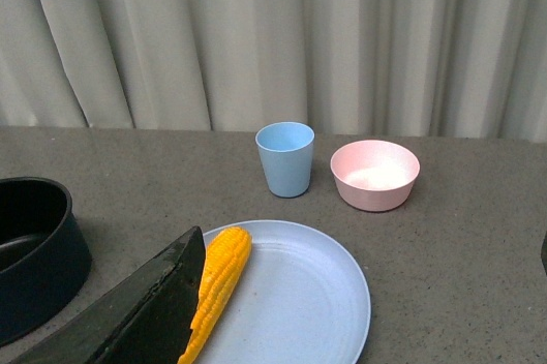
Getting the fingertips onto the corn requires moving 11.4 cm left, 23.5 cm down and 23.4 cm forward.
The vertical component of the plate at (293, 326)'s offset from the gripper axis, in the wrist image, is 27.6 cm down.
From the hand's current position, the plate at (293, 326) is to the left.
The gripper's remaining advance to be level with the plate at (293, 326) is 17.6 cm.
